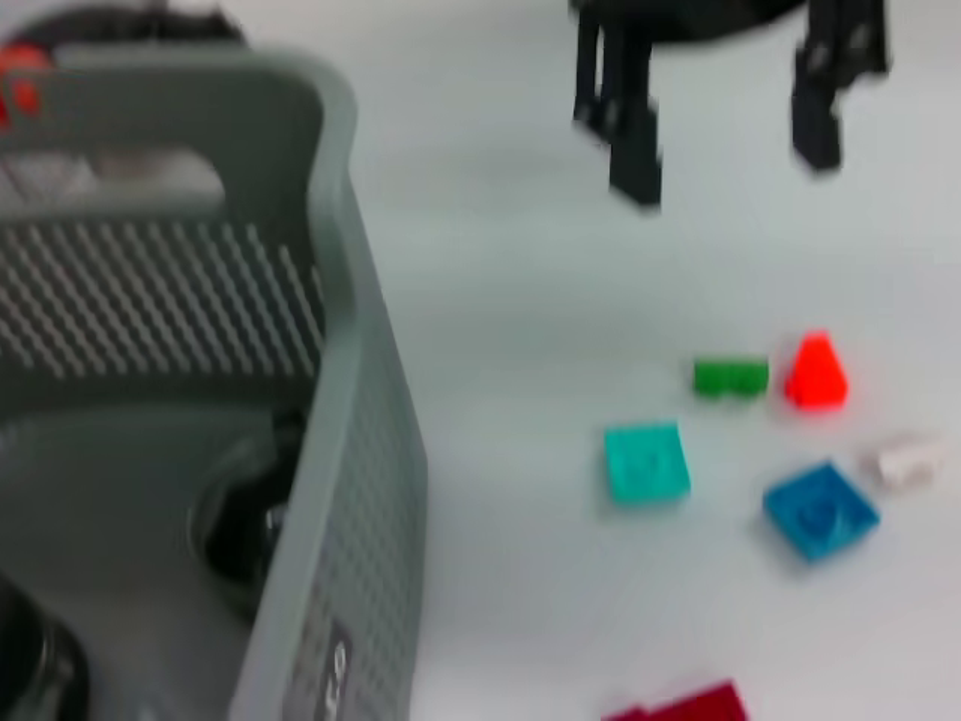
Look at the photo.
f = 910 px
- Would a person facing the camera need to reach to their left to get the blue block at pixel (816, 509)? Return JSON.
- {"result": "yes"}
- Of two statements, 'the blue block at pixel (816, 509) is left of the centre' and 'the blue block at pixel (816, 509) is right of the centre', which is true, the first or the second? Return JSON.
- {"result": "the second"}
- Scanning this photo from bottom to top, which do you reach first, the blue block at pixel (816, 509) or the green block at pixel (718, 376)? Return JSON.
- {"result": "the blue block"}
